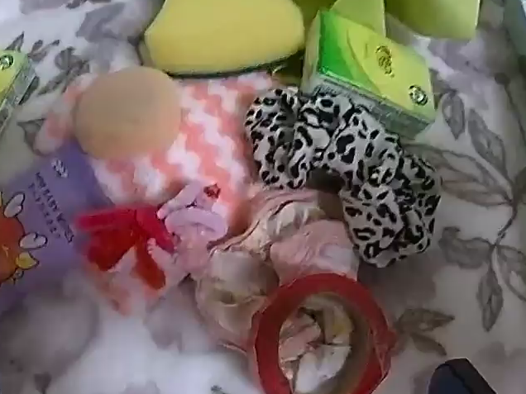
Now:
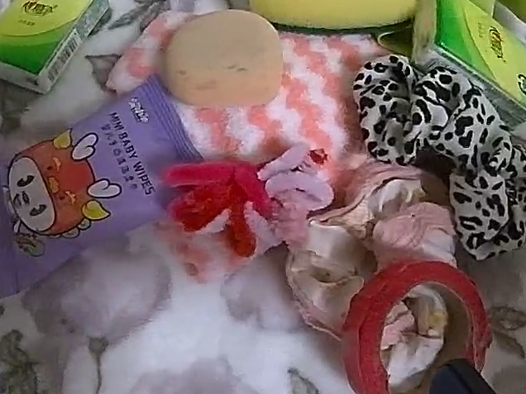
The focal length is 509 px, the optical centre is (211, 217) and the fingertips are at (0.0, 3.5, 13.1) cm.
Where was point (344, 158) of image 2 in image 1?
[242, 189]
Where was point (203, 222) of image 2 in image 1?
[112, 262]
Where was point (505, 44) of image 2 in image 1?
[396, 59]
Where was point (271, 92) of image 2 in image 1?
[169, 138]
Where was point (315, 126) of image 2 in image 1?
[213, 164]
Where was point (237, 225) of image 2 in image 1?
[145, 262]
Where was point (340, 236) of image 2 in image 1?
[243, 261]
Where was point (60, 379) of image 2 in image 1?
out of view
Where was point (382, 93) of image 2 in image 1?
[270, 125]
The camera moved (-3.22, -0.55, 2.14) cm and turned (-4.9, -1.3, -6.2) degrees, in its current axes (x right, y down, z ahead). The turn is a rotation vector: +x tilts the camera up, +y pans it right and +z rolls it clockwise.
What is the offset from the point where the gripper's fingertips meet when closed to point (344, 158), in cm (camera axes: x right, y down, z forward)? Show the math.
Match in image 1: (242, 189)
Lens distortion: small
With the camera's turn undone = (242, 189) rotated by (4.9, 1.3, 6.2) degrees = (259, 149)
Parallax in x = 259 - 344 = -85 px
Pixels from centre = 259 - 211 = 48 px
Depth = (focal length × move right - pixels from centre × move ahead) / parallax = (509 × (-3.22) - 48 × 2.14) / (-85) = (-1638.98 - 102.72) / (-85) = -1741.7 / (-85) = 20.5 cm
Right of the camera ≈ 5.5 cm
Down from the camera ≈ -2.5 cm
From the fingertips = (right, down, depth) - fingertips = (5.5, -2.5, 20.5) - (0.0, 3.5, 13.1) = (5.5, -6.0, 7.4) cm
Between the fingers? no
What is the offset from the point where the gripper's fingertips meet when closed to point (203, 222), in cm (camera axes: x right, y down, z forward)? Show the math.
Match in image 1: (112, 262)
Lens distortion: small
With the camera's turn undone = (112, 262) rotated by (4.9, 1.3, 6.2) degrees = (122, 208)
Parallax in x = 122 - 203 = -81 px
Pixels from centre = 122 - 211 = -89 px
Depth = (focal length × move right - pixels from centre × move ahead) / parallax = (509 × (-3.22) - (-89) × 2.14) / (-81) = (-1638.98 - (-190.46)) / (-81) = -1448.52 / (-81) = 17.9 cm
Right of the camera = (x - centre x) × depth / focal length = (203 - 211) × 17.9 / 509 = -0.3 cm
Down from the camera = (y - centre y) × depth / focal length = (222 - 217) × 17.9 / 509 = 0.2 cm
From the fingertips = (right, down, depth) - fingertips = (-0.3, 0.2, 17.9) - (0.0, 3.5, 13.1) = (-0.3, -3.3, 4.8) cm
Between the fingers? no
